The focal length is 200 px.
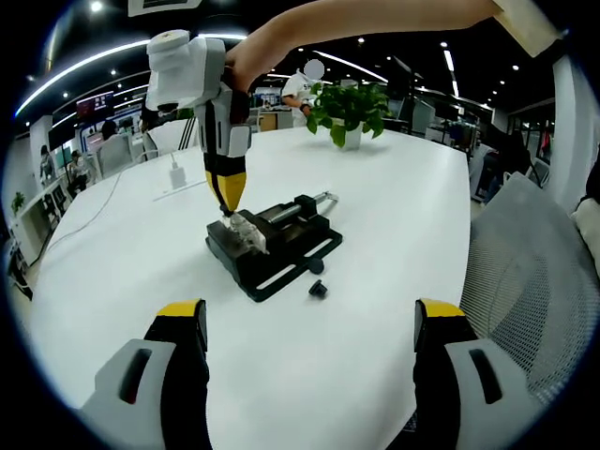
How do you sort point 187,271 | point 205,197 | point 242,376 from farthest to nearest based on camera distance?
point 205,197
point 187,271
point 242,376

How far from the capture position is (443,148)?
1.24 m

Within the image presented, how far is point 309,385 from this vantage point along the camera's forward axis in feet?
0.38

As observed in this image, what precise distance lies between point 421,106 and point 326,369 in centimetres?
574.8

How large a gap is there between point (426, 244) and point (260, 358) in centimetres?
27.7

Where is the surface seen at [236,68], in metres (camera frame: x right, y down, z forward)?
(-0.063, -0.133, 0.131)

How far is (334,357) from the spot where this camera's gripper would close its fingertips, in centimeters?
6.8

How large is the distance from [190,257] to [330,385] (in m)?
0.23

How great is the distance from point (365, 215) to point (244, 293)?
0.24 m

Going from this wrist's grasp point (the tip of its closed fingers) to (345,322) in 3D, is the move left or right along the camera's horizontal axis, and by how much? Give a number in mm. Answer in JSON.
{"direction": "right", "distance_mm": 33}

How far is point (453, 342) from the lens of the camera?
0.197ft

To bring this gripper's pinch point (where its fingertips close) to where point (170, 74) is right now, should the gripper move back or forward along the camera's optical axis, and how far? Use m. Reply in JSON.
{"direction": "back", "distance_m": 0.018}

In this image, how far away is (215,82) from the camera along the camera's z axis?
0.13 meters

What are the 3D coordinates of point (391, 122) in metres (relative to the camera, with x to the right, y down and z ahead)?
(0.881, -1.012, 1.780)

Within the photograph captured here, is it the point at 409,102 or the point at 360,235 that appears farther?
the point at 409,102

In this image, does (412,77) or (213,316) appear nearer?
(213,316)

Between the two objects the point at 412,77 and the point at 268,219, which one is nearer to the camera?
the point at 268,219

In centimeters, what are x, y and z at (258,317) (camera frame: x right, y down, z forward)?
(-4.8, 9.6, 17.2)

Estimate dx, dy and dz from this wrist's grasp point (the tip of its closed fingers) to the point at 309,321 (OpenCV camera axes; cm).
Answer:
(-0.1, 3.9, 5.6)

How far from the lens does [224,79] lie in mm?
133

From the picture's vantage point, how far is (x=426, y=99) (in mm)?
4126

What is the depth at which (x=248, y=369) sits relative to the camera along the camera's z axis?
12.5cm

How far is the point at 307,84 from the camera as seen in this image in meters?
1.49

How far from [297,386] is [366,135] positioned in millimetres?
1365

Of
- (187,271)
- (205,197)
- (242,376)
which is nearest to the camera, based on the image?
(242,376)

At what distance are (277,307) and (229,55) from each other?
24.9 centimetres

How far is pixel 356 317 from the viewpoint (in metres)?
0.17
